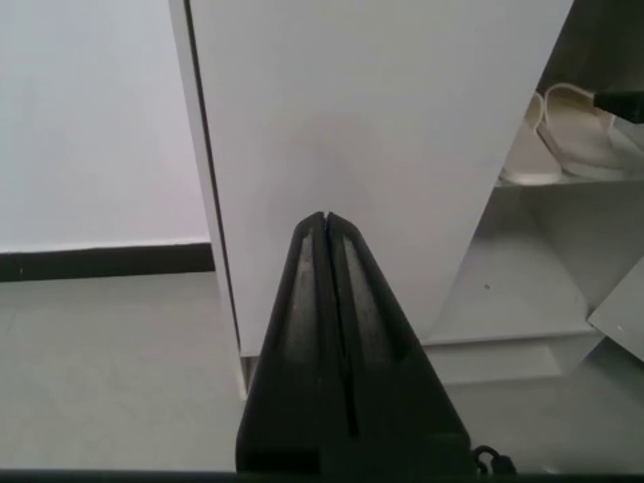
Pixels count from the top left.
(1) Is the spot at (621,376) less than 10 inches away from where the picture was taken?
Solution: no
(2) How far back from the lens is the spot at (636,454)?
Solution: about 606 millimetres
